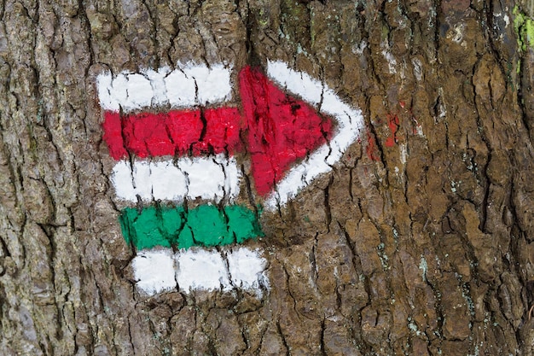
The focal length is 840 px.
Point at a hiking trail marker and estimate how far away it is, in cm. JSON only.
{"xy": [212, 163], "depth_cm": 61.2}
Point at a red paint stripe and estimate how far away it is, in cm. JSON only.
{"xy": [172, 133], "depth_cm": 61.0}
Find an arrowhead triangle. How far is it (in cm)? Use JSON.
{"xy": [278, 128], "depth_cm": 61.0}
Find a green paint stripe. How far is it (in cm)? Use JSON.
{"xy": [189, 225], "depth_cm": 62.2}
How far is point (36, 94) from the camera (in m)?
0.622
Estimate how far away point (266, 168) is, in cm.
61.3
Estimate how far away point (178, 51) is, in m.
0.602
